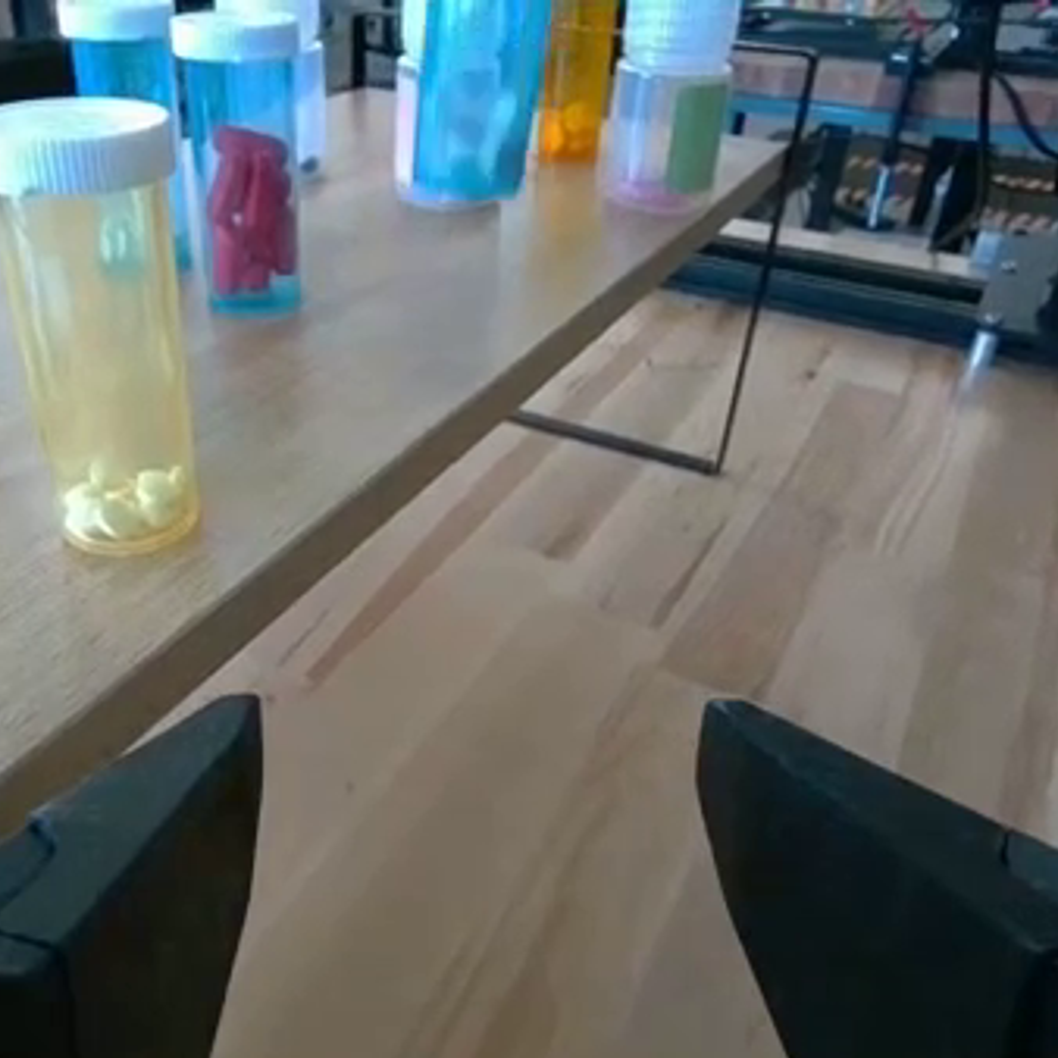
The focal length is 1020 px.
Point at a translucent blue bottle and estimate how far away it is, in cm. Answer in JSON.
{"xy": [104, 73], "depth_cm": 23.3}
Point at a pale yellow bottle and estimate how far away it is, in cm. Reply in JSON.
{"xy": [70, 154], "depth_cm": 12.2}
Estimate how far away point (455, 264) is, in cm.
27.1
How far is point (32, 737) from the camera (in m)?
0.124
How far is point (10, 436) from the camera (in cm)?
18.9
